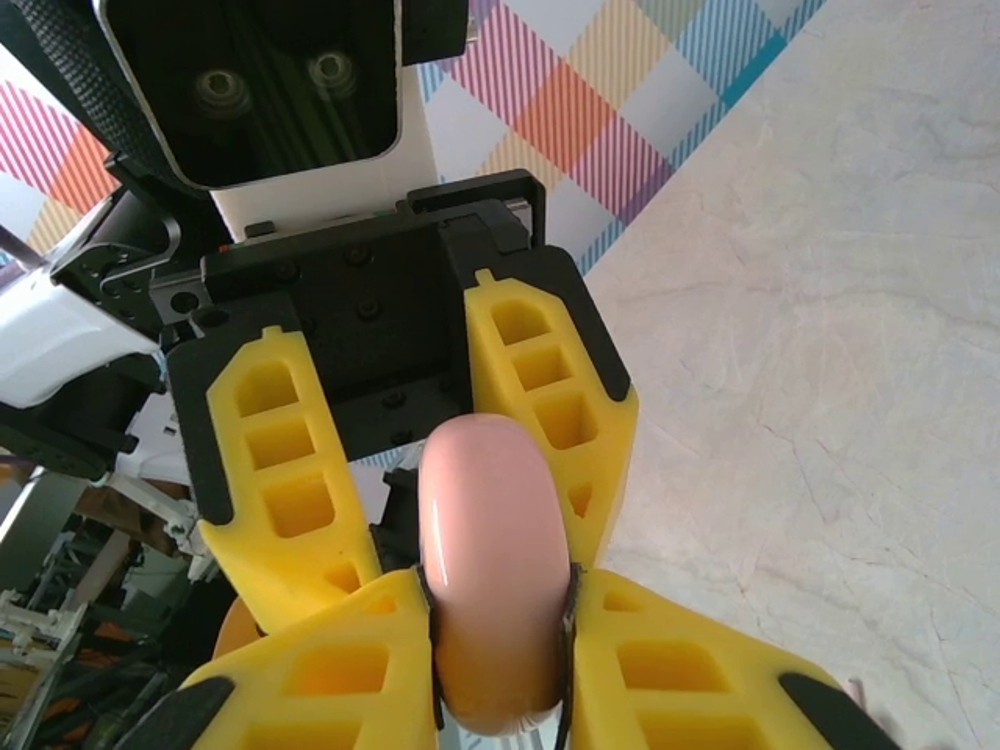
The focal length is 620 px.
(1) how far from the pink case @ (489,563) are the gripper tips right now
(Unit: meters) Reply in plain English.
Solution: 0.02 m away.
